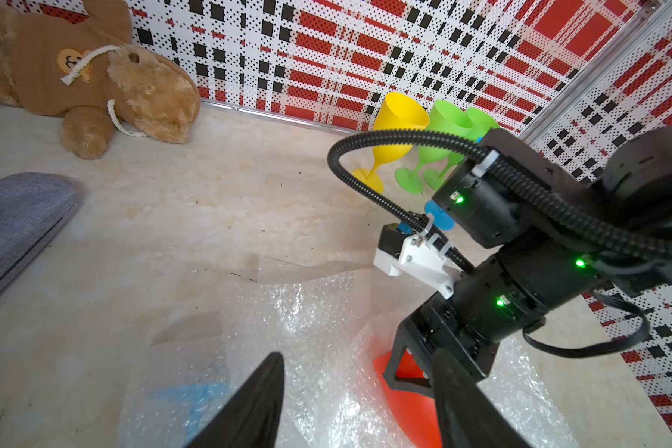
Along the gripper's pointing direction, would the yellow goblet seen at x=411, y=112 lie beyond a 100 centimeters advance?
No

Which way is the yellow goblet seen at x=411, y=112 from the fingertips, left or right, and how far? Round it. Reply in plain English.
To be in line with the yellow goblet seen at x=411, y=112, the fingertips should slide 10 centimeters to the right.

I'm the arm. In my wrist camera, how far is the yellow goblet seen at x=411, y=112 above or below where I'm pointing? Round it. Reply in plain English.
In the gripper's frame, the yellow goblet seen at x=411, y=112 sits relative to its pointing line, up or down, at 5 centimeters up.

